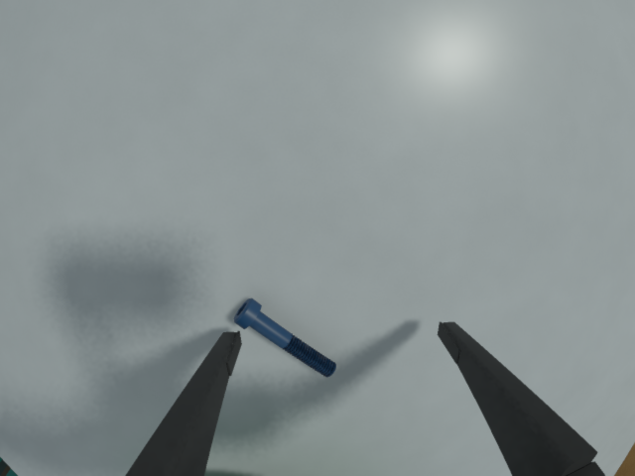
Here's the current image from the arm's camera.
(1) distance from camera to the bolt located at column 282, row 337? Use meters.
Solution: 0.124 meters
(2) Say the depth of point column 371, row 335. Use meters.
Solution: 0.138 meters
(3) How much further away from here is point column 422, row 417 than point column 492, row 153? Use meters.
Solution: 0.037 meters
